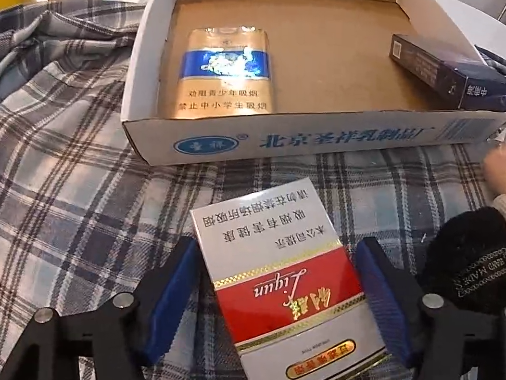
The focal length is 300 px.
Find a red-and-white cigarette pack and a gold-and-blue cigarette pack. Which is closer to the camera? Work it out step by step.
Red-and-white cigarette pack: at (292, 296), depth: about 9.8 cm
Gold-and-blue cigarette pack: at (225, 76), depth: about 16.0 cm
Comparison: 9.8 < 16.0
Answer: red-and-white cigarette pack
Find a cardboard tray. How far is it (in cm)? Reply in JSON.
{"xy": [278, 142], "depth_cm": 14.7}
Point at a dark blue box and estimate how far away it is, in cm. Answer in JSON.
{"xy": [451, 71], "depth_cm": 14.7}
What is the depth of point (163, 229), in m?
0.129
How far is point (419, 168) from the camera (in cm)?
16.8
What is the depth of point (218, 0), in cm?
23.5
